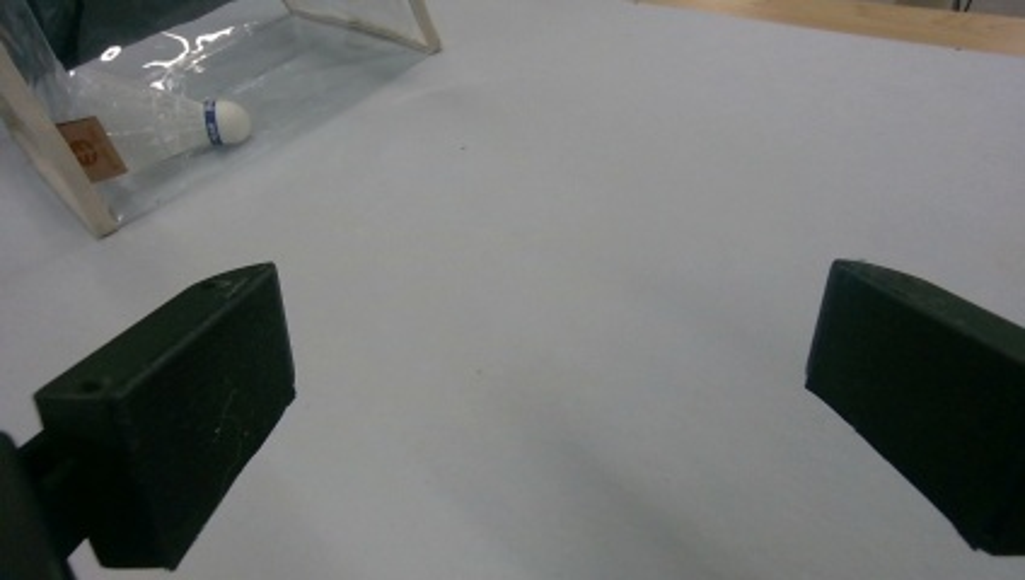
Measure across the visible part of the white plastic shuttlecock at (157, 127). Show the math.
True size ≈ 4.3 cm
Edge pixels: (149, 164), (165, 93)
Apparent size = √((165 - 149)² + (164 - 93)²) = 73 px
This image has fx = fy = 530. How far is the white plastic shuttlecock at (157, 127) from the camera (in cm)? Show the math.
Depth = focal length × true size / apparent size = 530 × 4.3 / 73 = 31.2 cm
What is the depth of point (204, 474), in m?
0.066
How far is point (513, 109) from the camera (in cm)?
31.0
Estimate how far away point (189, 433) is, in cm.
6.4
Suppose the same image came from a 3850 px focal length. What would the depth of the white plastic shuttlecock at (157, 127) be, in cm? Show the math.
Depth = focal length × true size / apparent size = 3850 × 4.3 / 73 = 226.8 cm
